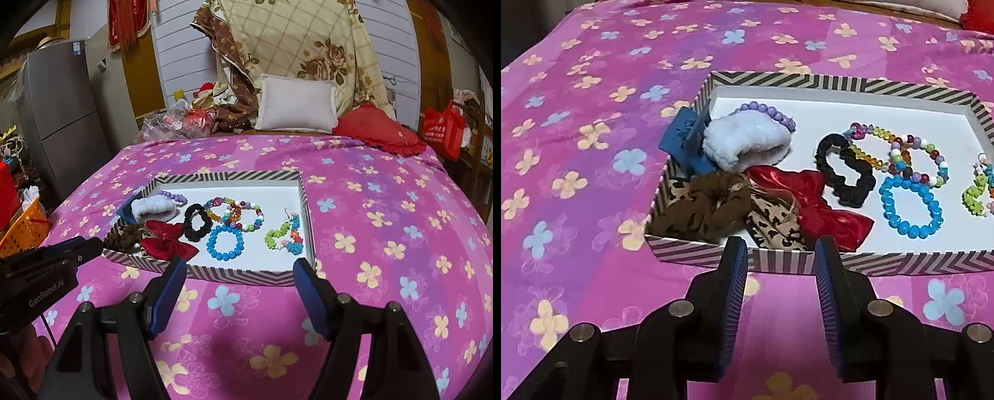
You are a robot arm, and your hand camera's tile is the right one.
the pink floral bedspread at (541,176) distance to camera: 32.2 centimetres
the surface at (871,89) farther than the surface at (790,283) by: 11.1 centimetres
estimated depth of the surface at (794,27): 53.2 centimetres
the surface at (612,209) distance from viewpoint: 28.9 centimetres
viewer distance to the surface at (830,376): 18.9 centimetres
distance from camera to the surface at (807,298): 22.7 centimetres
estimated depth of the surface at (587,255): 25.8 centimetres
